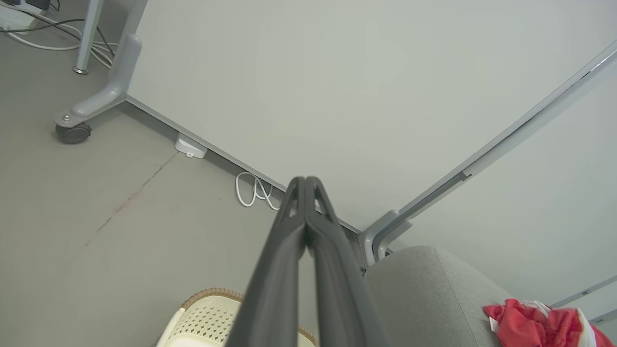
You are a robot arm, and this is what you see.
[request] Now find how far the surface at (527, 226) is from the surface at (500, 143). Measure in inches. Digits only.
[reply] 16.8
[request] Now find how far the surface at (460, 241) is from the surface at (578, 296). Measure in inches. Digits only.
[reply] 31.2
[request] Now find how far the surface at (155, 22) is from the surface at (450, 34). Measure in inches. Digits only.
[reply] 28.4
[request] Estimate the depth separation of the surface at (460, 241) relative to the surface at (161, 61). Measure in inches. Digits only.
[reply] 13.6
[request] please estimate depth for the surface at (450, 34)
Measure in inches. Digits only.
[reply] 22.8
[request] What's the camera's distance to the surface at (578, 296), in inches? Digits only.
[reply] 44.4
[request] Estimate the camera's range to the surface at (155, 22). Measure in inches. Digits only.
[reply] 23.2
